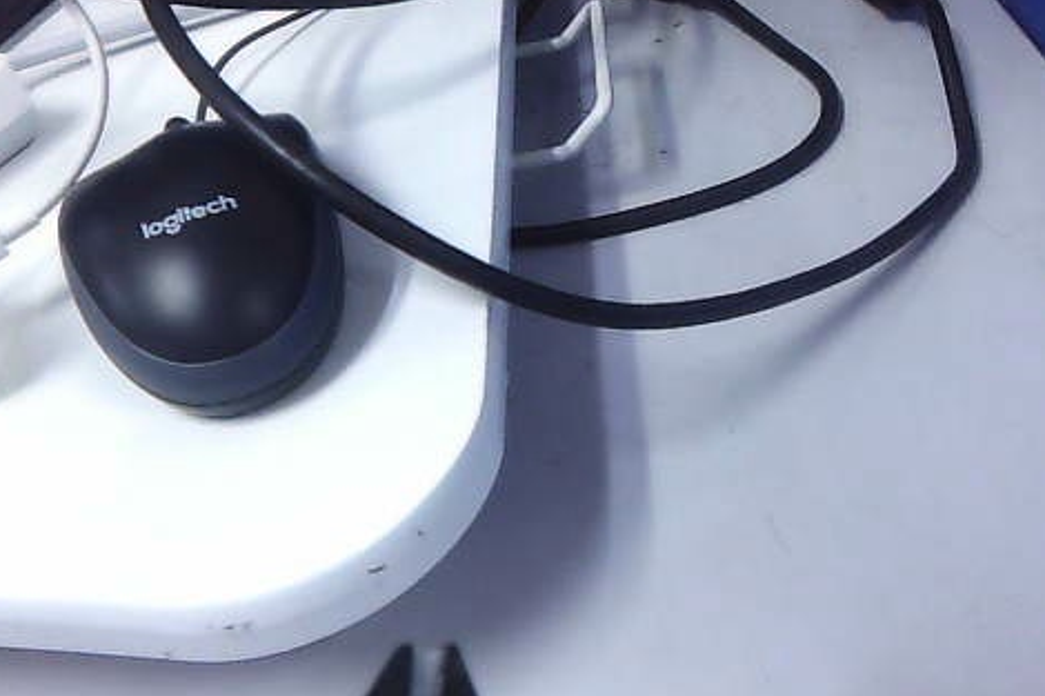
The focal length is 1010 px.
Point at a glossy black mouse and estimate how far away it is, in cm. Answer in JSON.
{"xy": [203, 263], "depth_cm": 20.7}
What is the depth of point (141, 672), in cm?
23.5
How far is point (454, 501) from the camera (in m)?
0.192
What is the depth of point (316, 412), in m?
0.210
